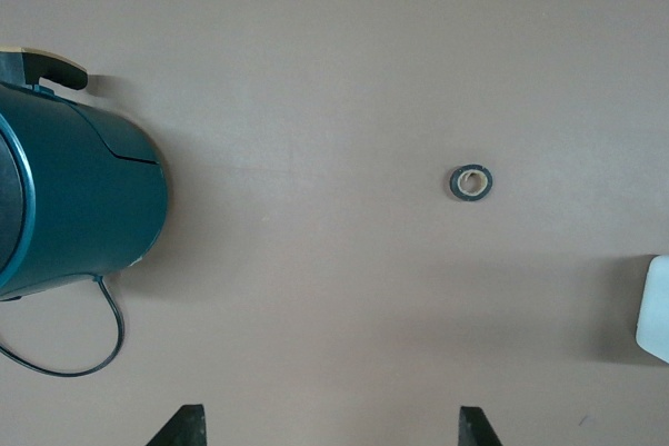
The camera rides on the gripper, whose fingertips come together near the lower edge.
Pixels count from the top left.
Viewed through the wrist-mounted camera, the large teal round container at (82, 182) is displaced vertically from the gripper's boresight by 128 millimetres up.
Measured left/right from the fingertips, the large teal round container sits 269 millimetres left.
To be level with the large teal round container, the gripper must still advance 278 millimetres.
